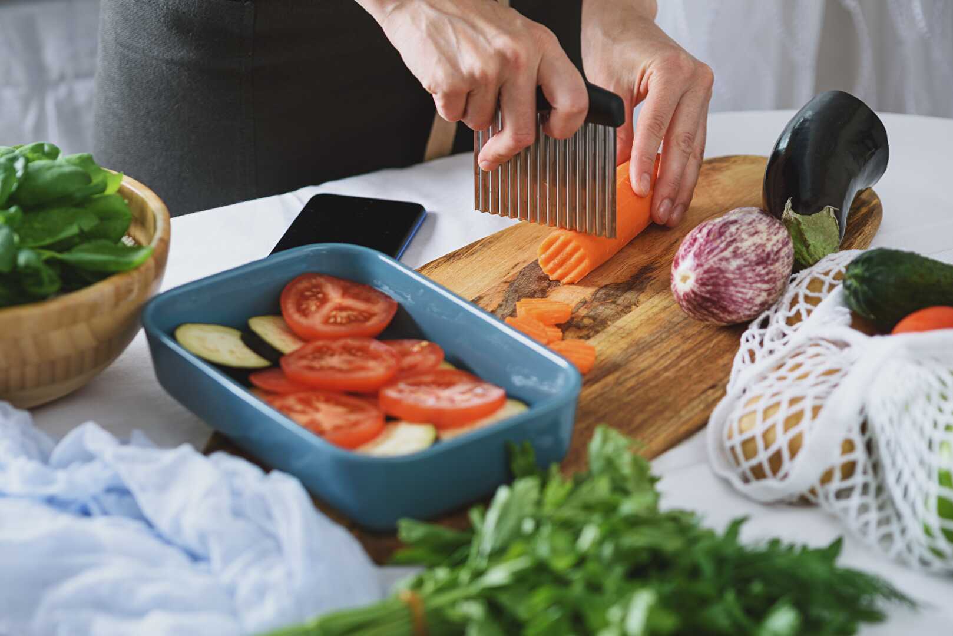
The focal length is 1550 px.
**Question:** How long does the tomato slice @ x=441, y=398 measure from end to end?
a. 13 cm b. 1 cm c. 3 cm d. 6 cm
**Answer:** d

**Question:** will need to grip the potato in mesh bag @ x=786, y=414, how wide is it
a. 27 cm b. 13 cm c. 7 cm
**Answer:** c

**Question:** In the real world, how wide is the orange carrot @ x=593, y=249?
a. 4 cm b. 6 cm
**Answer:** a

